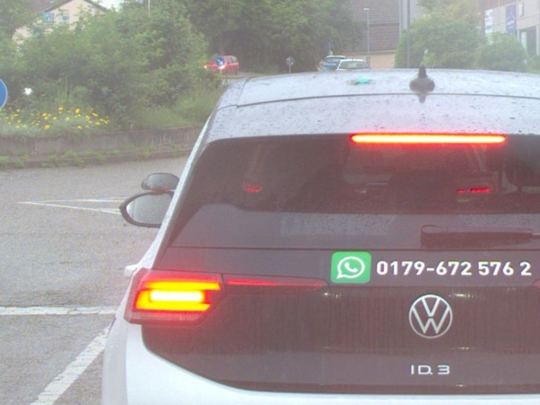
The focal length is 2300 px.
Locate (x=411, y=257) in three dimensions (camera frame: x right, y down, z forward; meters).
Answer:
(0.36, 0.14, 5.81)

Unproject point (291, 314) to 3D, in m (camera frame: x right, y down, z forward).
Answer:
(0.06, 0.28, 5.83)

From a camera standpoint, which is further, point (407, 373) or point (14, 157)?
point (14, 157)

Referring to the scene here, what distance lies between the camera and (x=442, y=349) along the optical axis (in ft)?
19.0

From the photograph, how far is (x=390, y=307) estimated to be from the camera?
5.78 m

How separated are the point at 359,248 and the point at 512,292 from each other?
404 mm

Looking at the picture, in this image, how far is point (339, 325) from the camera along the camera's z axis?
5.85 metres

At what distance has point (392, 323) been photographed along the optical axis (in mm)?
5772

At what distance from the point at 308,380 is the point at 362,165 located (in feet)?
1.82

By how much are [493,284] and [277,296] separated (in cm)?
54

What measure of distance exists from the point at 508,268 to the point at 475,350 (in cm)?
22

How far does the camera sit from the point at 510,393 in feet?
18.9

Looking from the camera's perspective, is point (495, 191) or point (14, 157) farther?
point (14, 157)

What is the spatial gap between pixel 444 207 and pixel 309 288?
0.40 meters

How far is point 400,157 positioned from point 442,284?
1.26ft

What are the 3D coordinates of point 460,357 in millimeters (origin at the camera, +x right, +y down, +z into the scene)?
(475, 386, 5765)

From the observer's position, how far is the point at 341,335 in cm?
582

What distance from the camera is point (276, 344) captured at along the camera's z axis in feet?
18.9

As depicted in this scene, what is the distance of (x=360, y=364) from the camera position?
5.77 m

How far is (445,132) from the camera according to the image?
575 centimetres

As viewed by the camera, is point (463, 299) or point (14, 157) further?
point (14, 157)
